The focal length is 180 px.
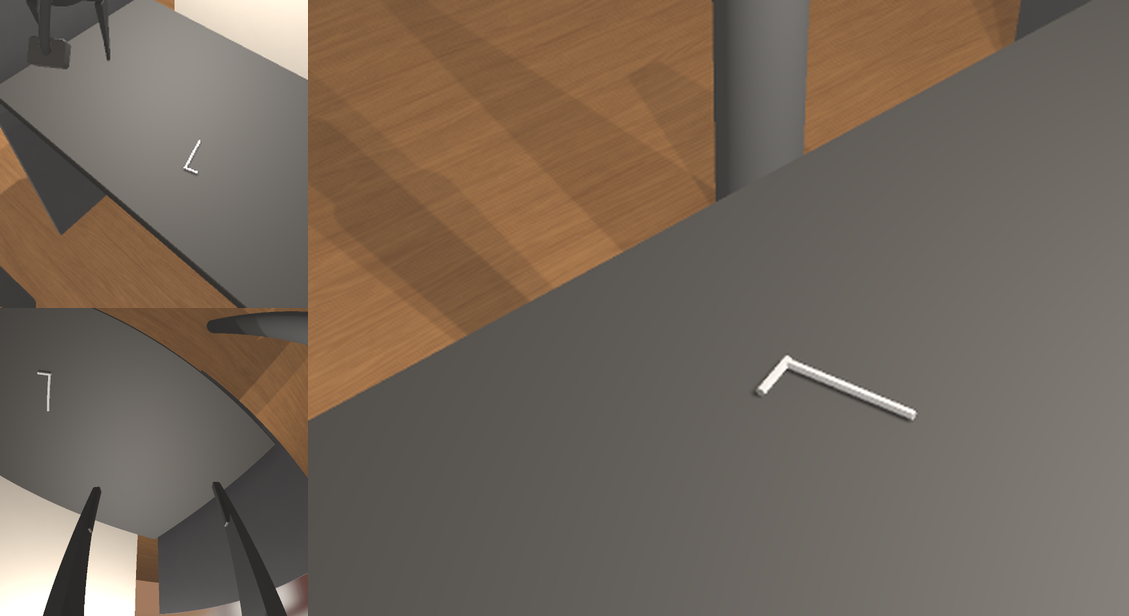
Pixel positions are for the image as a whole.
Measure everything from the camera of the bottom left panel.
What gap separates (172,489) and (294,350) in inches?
54.88

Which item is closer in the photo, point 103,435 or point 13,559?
point 103,435

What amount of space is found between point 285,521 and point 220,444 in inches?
8.66

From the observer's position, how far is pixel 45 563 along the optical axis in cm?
47.7

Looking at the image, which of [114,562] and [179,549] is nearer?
[179,549]

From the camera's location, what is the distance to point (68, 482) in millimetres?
440

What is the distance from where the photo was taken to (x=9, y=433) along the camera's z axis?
1.098 feet

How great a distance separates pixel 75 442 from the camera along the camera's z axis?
36.0 cm

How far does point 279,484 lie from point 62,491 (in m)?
0.56

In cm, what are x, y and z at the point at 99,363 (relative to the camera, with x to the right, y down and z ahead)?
(-9.2, -16.3, 25.9)

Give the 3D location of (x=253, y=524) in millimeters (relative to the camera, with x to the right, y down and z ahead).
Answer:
(229, 145, 354)

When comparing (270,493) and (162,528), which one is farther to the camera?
(162,528)

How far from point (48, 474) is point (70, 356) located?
308 millimetres

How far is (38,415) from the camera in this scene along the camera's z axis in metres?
0.31

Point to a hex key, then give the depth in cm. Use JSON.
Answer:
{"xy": [48, 387], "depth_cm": 27.3}

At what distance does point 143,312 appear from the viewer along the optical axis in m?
0.80

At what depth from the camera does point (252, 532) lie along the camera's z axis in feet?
1.13

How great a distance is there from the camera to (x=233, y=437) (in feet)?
1.16
